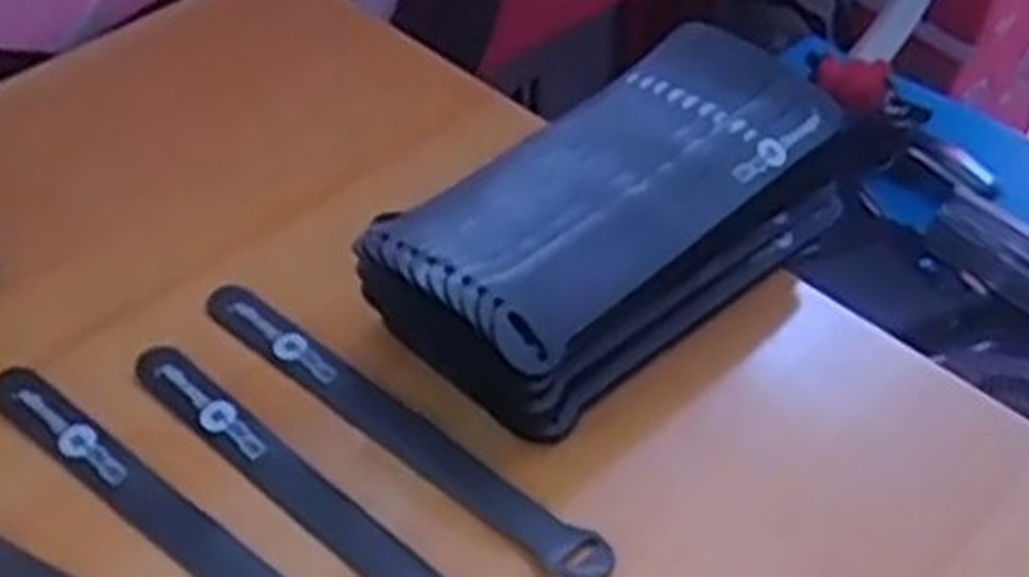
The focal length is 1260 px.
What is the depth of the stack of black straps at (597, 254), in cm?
50.5
